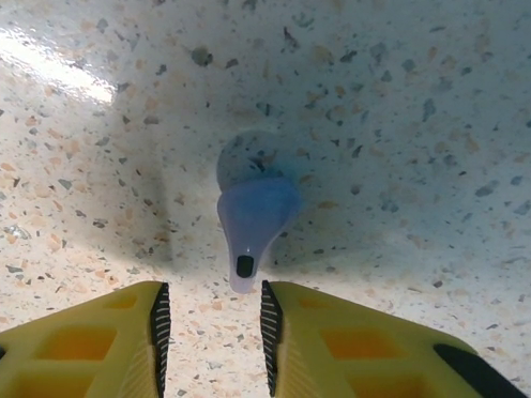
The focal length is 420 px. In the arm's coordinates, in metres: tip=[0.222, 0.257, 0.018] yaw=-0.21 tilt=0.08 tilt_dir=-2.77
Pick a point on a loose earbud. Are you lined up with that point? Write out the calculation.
Loose earbud: at (257, 215)
Going straight down, the gripper lands at: (216, 272)
Offset right in the image ≈ 0.008 m
Offset up in the image ≈ 0.025 m
Image right, in the arm's axes = (cos(yaw), sin(yaw)) = (cos(-0.21), sin(-0.21)) = (0.978, -0.208)
Image up, in the arm's axes = (-sin(yaw), cos(yaw)) = (0.208, 0.978)
Move = offset right × image right + offset up × image up = 0.008 × (0.978, -0.208) + 0.025 × (0.208, 0.978) = (0.013, 0.023) m
Goal = tip + move = (0.222, 0.257) + (0.013, 0.023) = (0.235, 0.280) m
Distance to move = √(0.013² + 0.023²) = 0.026 m
Lined up (within 0.02 m)? 0.026 ≥ 0.02, so no
